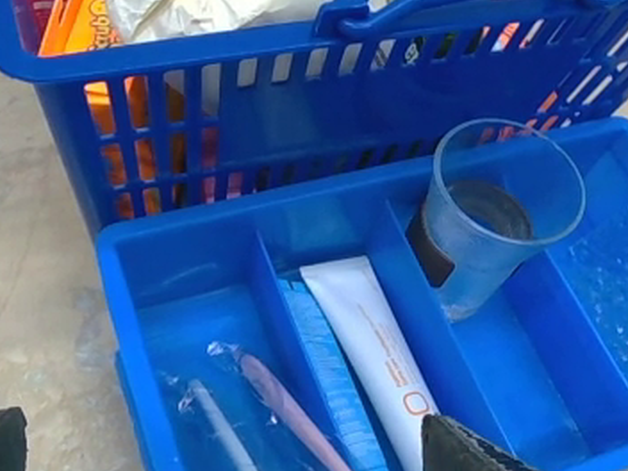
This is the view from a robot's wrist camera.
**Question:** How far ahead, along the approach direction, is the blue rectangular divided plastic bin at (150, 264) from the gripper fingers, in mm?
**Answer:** 198 millimetres

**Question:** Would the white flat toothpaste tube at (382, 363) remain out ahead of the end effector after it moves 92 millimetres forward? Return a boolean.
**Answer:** true

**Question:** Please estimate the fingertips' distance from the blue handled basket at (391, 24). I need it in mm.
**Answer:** 203 millimetres

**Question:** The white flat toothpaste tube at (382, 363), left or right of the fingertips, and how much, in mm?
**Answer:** right 80 millimetres

